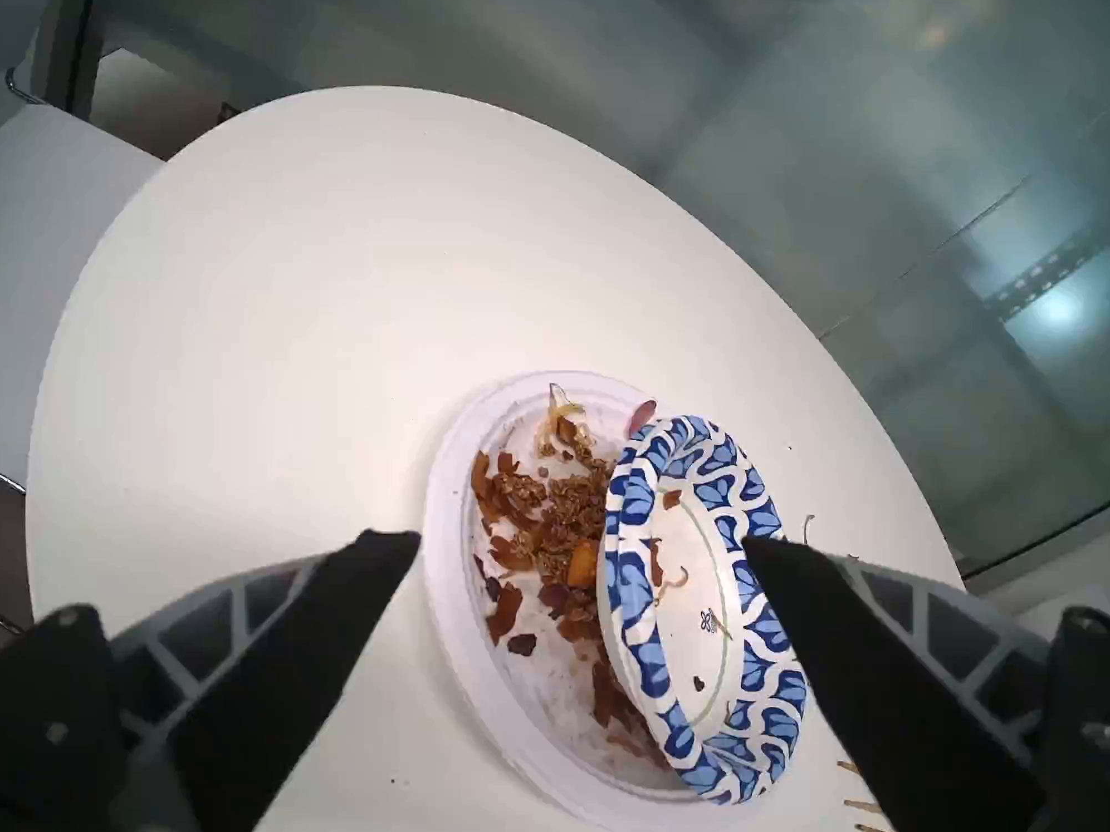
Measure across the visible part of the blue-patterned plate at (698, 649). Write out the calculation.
True size ≈ 16.4 cm
Edge pixels: (667, 418), (727, 803)
Size in the image = sqrt((727 - 667)^2 + (803 - 418)^2) = 390 px
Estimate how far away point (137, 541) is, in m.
0.169
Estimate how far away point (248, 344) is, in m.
0.240
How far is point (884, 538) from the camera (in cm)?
56.4
